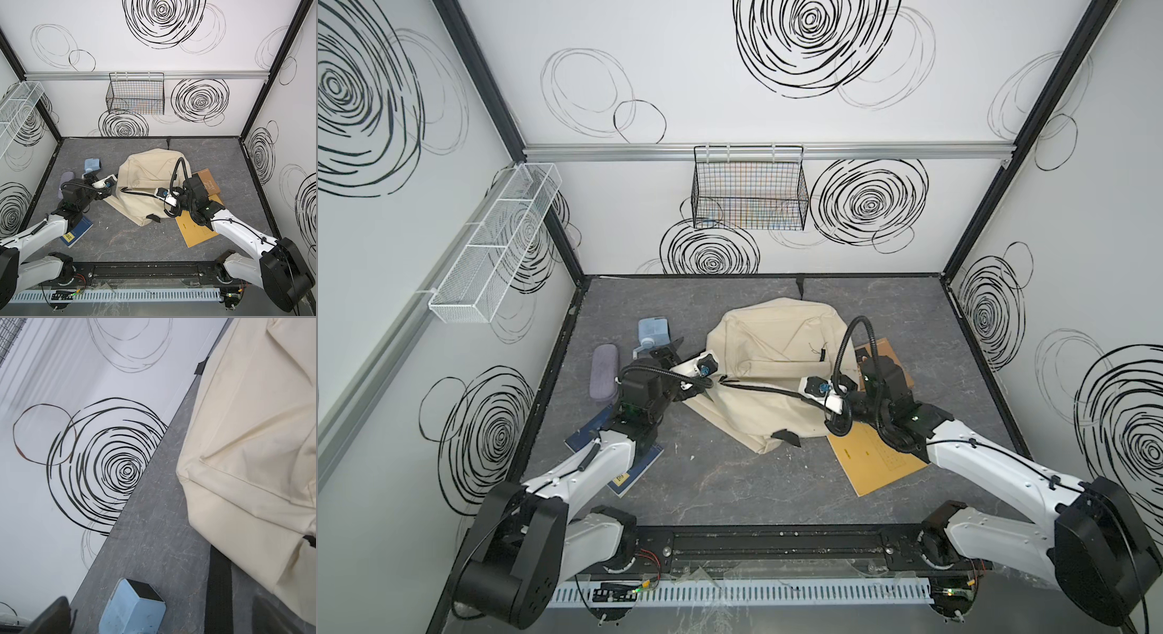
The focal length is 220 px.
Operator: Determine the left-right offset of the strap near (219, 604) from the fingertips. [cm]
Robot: right: 5.7 cm
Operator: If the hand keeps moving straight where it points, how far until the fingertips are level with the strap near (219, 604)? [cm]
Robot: around 7.8 cm
